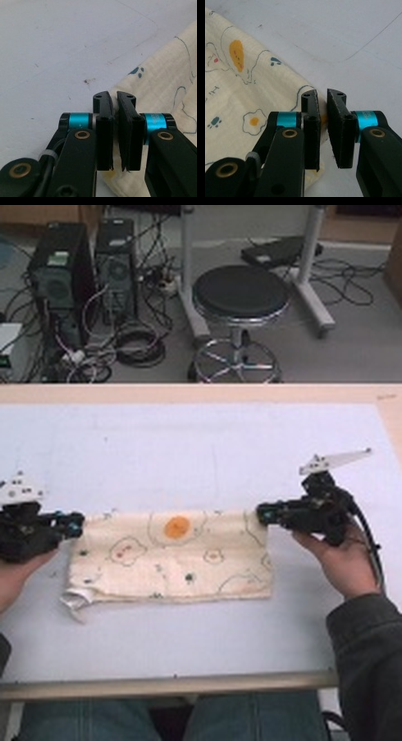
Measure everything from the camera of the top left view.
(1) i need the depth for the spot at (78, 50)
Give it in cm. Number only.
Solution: 21.7
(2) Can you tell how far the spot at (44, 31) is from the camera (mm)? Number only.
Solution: 231
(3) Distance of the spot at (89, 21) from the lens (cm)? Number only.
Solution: 25.7
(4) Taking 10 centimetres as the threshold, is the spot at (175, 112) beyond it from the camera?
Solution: Yes
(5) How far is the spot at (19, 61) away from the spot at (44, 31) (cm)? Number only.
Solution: 6.1
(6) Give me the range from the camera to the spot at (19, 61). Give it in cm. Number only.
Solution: 19.4
